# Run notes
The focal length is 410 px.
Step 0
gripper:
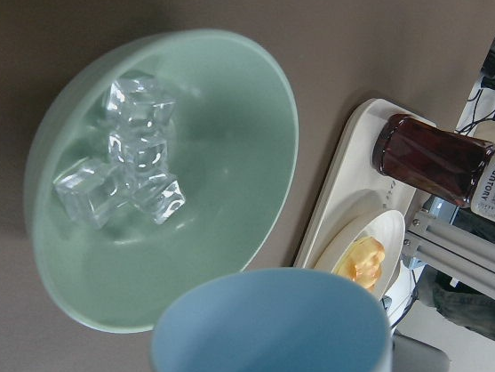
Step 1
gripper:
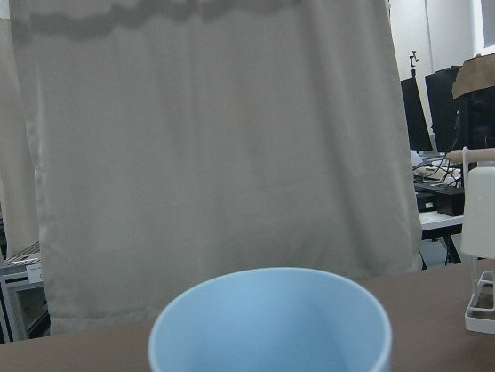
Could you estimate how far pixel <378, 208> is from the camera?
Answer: 114.2cm
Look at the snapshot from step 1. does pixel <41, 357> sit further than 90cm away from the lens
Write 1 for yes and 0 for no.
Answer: 0
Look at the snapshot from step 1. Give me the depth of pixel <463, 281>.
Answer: 54.8cm
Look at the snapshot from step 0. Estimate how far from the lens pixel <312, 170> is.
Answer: 35.4cm
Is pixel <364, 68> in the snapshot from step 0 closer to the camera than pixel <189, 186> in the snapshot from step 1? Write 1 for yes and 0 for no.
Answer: 1
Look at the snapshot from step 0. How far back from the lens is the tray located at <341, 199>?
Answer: 41.0cm
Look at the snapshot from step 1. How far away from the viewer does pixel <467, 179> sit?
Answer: 41.4cm
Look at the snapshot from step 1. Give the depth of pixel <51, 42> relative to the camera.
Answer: 107.9cm
